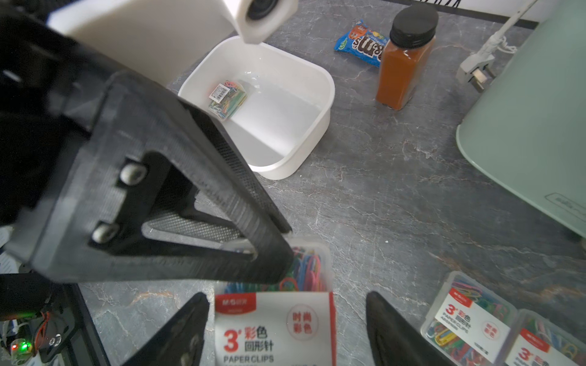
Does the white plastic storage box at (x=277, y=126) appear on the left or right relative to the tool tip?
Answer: left
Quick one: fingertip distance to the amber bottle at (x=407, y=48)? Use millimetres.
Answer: 256
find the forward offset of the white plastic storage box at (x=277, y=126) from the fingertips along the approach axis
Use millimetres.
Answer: 283
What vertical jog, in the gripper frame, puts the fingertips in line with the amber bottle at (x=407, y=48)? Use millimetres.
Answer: up: 109
